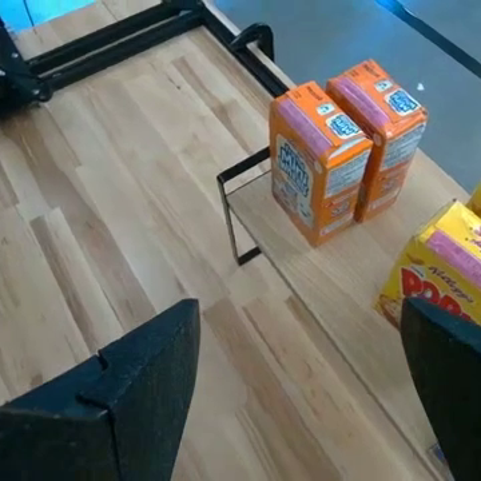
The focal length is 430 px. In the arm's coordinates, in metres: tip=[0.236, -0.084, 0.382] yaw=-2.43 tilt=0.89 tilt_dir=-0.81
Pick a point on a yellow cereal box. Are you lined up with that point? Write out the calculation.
Yellow cereal box: pixel (462, 269)
Going straight down, the gripper lands at: (297, 450)
Gap right in the image ≈ 0.097 m
Gap up in the image ≈ 0.074 m
Image right, in the arm's axes = (cos(yaw), sin(yaw)) = (cos(-2.43), sin(-2.43)) = (-0.757, -0.653)
Image up, in the arm's axes = (-sin(yaw), cos(yaw)) = (0.653, -0.757)
Move = gap right * image right + gap up * image up = 0.097 * (-0.757, -0.653) + 0.074 * (0.653, -0.757) = (-0.025, -0.119) m
Target = tip + move = (0.236, -0.084) + (-0.025, -0.119) = (0.211, -0.203) m
Length of the move = sqrt((-0.025)^2 + (-0.119)^2) = 0.122 m
Lined up (within 0.02 m)? 0.122 >= 0.02, so no
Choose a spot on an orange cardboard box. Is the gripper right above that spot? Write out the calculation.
Orange cardboard box: pixel (385, 111)
Going straight down, the gripper lands at: (297, 450)
Gap right in the image ≈ 0.068 m
Gap up in the image ≈ 0.196 m
Image right, in the arm's axes = (cos(yaw), sin(yaw)) = (cos(-2.43), sin(-2.43)) = (-0.757, -0.653)
Image up, in the arm's axes = (-sin(yaw), cos(yaw)) = (0.653, -0.757)
Move = gap right * image right + gap up * image up = 0.068 * (-0.757, -0.653) + 0.196 * (0.653, -0.757) = (0.077, -0.193) m
Target = tip + move = (0.236, -0.084) + (0.077, -0.193) = (0.313, -0.277) m
Length of the move = sqrt(0.077^2 + (-0.193)^2) = 0.208 m
Lined up (within 0.02 m)? 0.208 >= 0.02, so no
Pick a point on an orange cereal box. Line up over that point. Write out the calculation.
Orange cereal box: pixel (319, 144)
Going straight down, the gripper lands at: (297, 450)
Gap right in the image ≈ 0.019 m
Gap up in the image ≈ 0.166 m
Image right, in the arm's axes = (cos(yaw), sin(yaw)) = (cos(-2.43), sin(-2.43)) = (-0.757, -0.653)
Image up, in the arm's axes = (-sin(yaw), cos(yaw)) = (0.653, -0.757)
Move = gap right * image right + gap up * image up = 0.019 * (-0.757, -0.653) + 0.166 * (0.653, -0.757) = (0.094, -0.138) m
Target = tip + move = (0.236, -0.084) + (0.094, -0.138) = (0.330, -0.222) m
Length of the move = sqrt(0.094^2 + (-0.138)^2) = 0.167 m
Lined up before moving (within 0.02 m)? 0.167 >= 0.02, so no
